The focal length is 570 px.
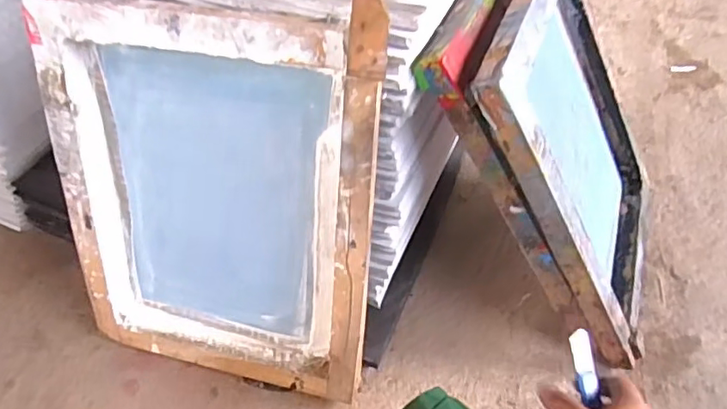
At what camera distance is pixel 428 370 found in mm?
800

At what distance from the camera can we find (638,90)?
1.181 metres

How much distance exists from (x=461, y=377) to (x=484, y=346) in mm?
60

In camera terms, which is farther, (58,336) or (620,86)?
(620,86)

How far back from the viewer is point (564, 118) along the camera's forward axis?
0.769 m

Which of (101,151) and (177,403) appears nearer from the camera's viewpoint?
(101,151)

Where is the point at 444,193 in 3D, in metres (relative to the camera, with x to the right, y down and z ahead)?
(0.135, -0.018, 0.968)

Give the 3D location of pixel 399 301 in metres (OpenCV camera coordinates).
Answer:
(0.052, 0.141, 0.843)

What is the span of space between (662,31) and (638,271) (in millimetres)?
726

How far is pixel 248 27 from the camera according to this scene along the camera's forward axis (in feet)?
1.734

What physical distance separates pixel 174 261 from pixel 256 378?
7.38 inches

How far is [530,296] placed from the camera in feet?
2.848

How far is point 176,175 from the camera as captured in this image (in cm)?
67.0

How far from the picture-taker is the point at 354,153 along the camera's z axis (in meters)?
0.567

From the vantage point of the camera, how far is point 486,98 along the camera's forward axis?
56.4cm

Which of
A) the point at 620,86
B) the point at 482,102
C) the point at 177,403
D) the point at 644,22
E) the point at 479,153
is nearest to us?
the point at 482,102

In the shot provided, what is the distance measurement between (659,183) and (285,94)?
736mm

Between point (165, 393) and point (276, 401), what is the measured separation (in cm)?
15.0

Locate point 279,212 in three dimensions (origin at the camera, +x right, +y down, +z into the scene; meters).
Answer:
(-0.100, 0.009, 0.670)

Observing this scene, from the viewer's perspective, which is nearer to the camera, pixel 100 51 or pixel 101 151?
pixel 100 51

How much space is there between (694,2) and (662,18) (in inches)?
4.99

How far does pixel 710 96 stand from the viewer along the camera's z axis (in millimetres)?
1158

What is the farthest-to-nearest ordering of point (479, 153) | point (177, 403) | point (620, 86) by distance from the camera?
point (620, 86), point (177, 403), point (479, 153)
